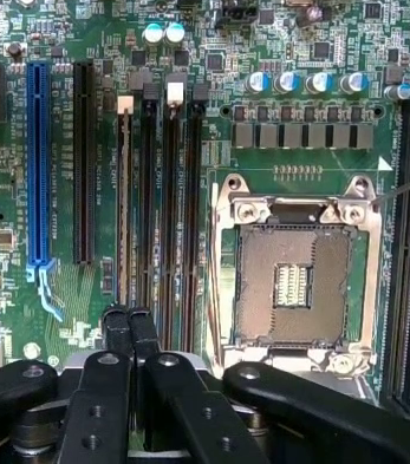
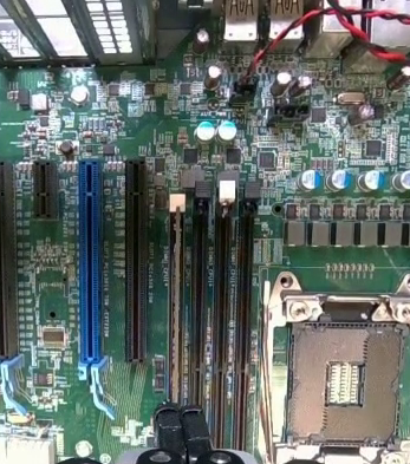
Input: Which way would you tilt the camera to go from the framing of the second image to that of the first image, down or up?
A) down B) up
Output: A
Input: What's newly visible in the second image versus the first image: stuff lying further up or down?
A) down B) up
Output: B
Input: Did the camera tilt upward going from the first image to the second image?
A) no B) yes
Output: B
